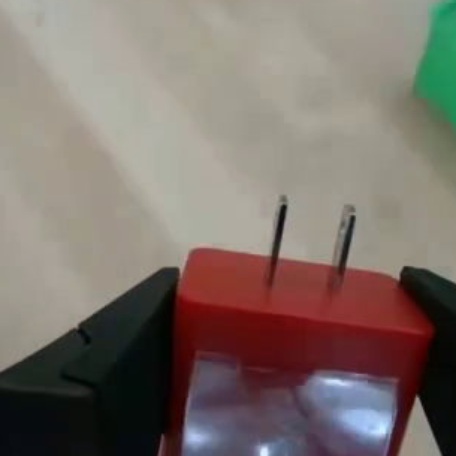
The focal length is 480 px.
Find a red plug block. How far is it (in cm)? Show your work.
Position in the image: (304, 334)
Edges: (173, 329), (427, 349)
Apparent size = √((427 - 173)² + (349 - 329)²) = 255 px
Actual size ≈ 4.3 cm
Depth = focal length · actual size / apparent size = 480 · 4.3 / 255 = 8.1 cm
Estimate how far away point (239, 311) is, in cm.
7.9
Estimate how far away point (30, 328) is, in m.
0.212
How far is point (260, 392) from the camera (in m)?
0.081
